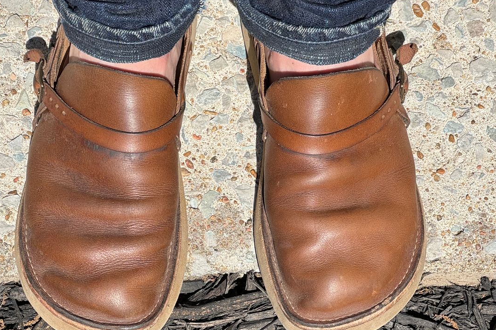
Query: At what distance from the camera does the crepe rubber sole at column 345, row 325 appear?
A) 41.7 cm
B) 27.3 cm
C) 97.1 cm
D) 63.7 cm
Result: D
